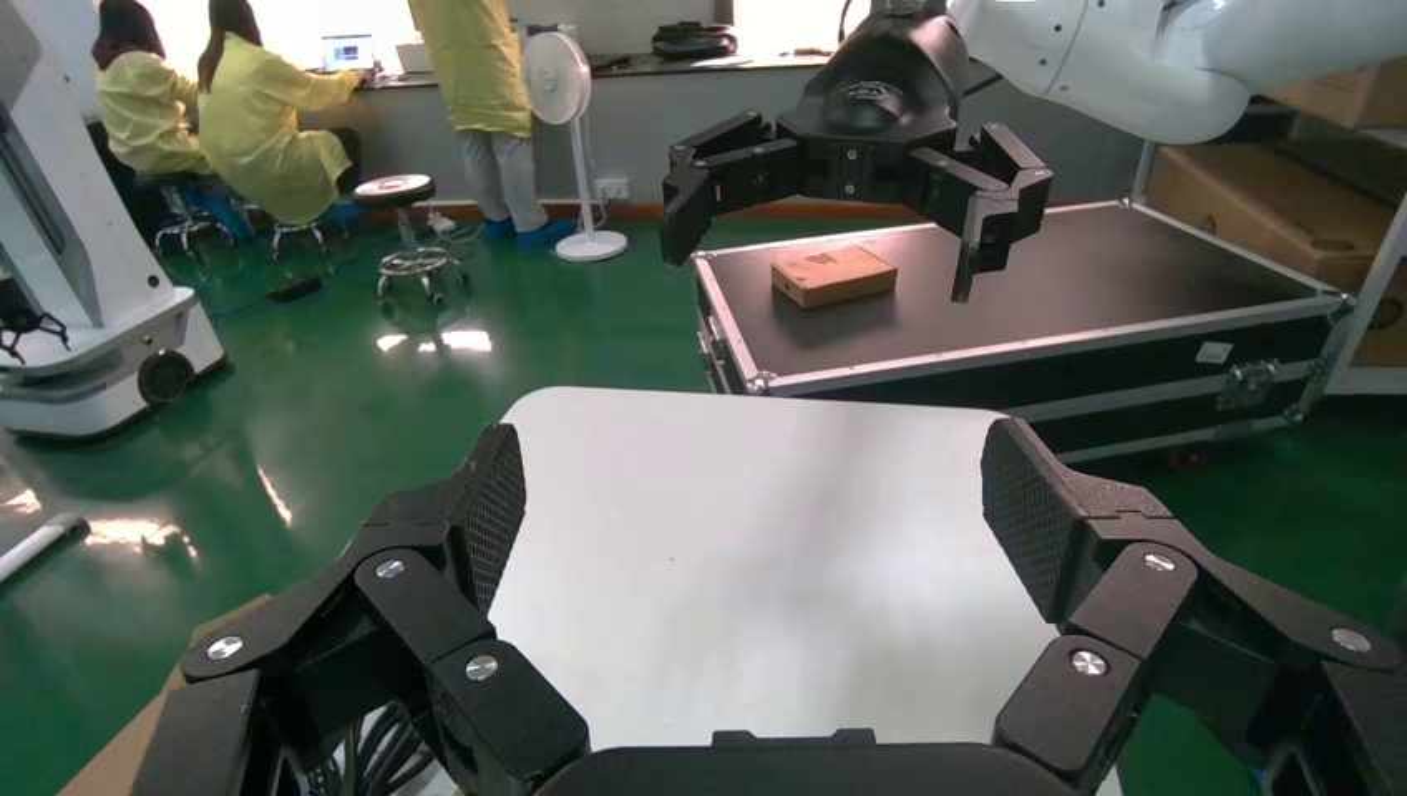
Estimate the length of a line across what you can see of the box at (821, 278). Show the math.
Actual size: about 26.6 cm
Edge pixels: (776, 289), (888, 264)
Size in the image = sqrt((888 - 776)^2 + (289 - 264)^2) = 115 px
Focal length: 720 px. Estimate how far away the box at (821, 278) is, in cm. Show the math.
Distance = focal length * actual size / size in the image = 720 * 26.6 / 115 = 166.5 cm
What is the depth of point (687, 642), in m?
0.55
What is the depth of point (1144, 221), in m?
1.97
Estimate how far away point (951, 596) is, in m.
0.56
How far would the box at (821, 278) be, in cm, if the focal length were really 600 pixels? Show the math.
Distance = focal length * actual size / size in the image = 600 * 26.6 / 115 = 138.8 cm
